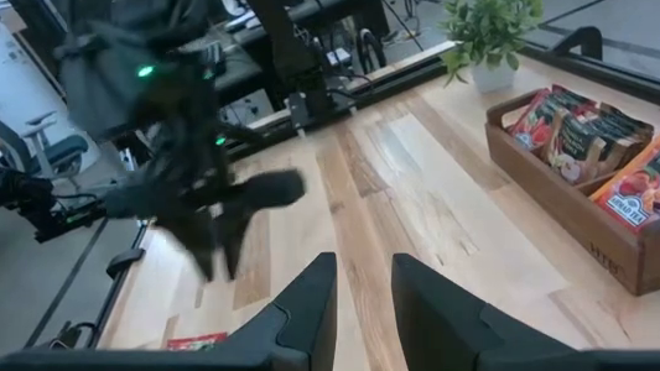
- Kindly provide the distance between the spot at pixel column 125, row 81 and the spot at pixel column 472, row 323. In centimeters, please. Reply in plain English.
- The Euclidean distance from the spot at pixel column 125, row 81 to the spot at pixel column 472, row 323 measures 27.8 centimeters.
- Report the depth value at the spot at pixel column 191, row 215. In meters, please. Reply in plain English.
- Seen from the camera, the spot at pixel column 191, row 215 lies at a depth of 0.360 meters.
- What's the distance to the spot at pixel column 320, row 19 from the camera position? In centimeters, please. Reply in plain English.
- In this image, the depth of the spot at pixel column 320, row 19 is roughly 114.1 centimeters.
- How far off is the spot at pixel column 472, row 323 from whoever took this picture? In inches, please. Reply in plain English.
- Measured from the camera, the spot at pixel column 472, row 323 is 2.6 inches away.
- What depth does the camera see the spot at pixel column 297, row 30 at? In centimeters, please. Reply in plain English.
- The camera is separated from the spot at pixel column 297, row 30 by 68.4 centimeters.
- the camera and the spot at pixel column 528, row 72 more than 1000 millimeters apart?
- nope
